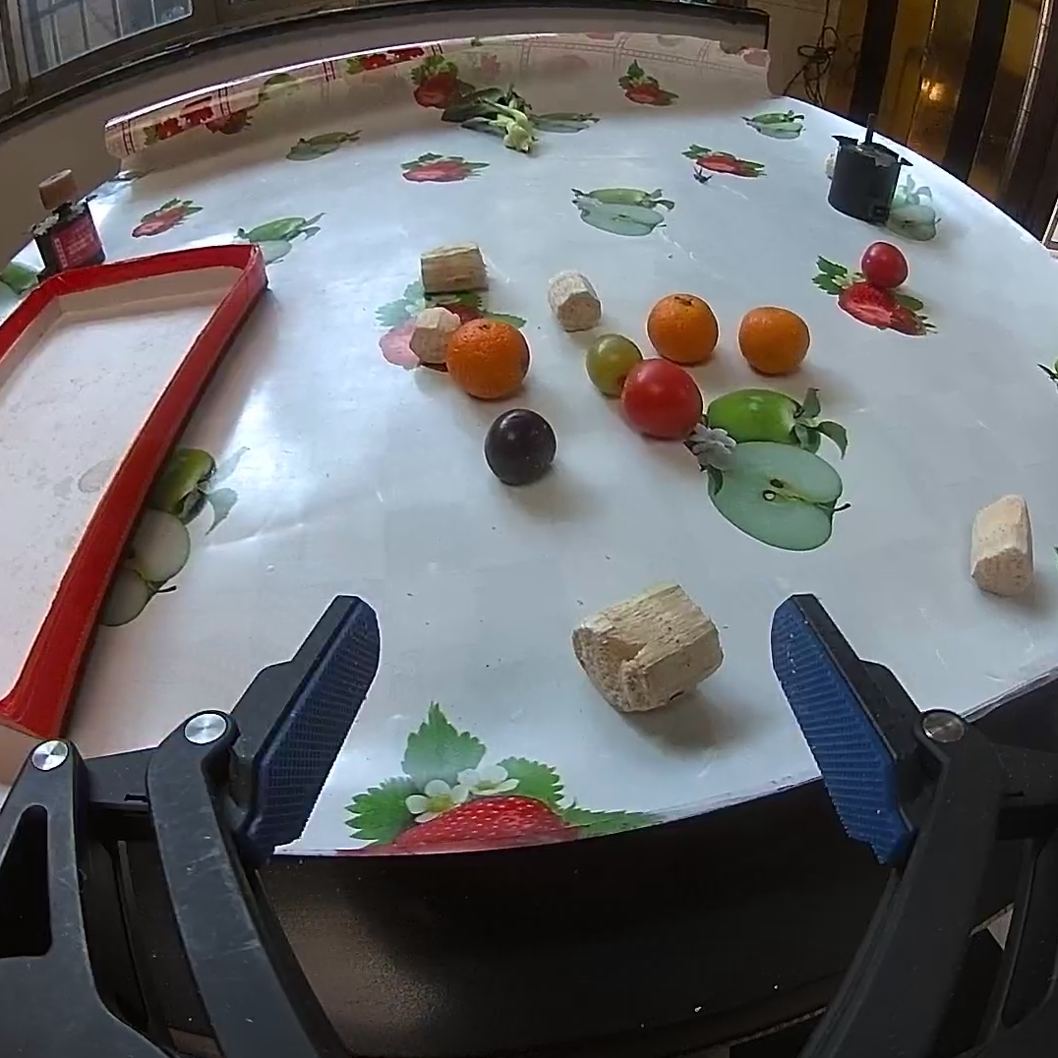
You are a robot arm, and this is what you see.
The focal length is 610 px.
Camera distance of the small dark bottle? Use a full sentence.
The small dark bottle lies at roughly 34.5 cm from the camera.

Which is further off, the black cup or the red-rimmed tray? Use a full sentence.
Of the black cup and the red-rimmed tray, the more remote from the camera is the black cup.

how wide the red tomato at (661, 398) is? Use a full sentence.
Width-wise, the red tomato at (661, 398) comes in at 3.5 cm.

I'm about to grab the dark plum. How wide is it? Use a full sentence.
The width of the dark plum is 2.7 cm.

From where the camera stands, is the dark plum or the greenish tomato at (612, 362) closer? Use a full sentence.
Between the dark plum and the greenish tomato at (612, 362), the one closer to the camera is the dark plum.

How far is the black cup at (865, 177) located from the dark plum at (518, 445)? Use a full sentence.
A straight line from the black cup to the dark plum would be 40.0 cm long.

